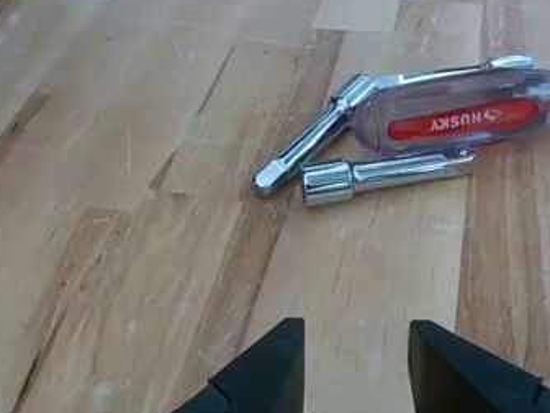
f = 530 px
Guess how far the red label at (508, 113) is from the lens. Measure in centimeters. Digits only.
20.7
Shift needed to aim at the red label at (508, 113), excluding any forward motion, in centimeters? Digits only. Positive means right and down.
[6.8, -3.6]
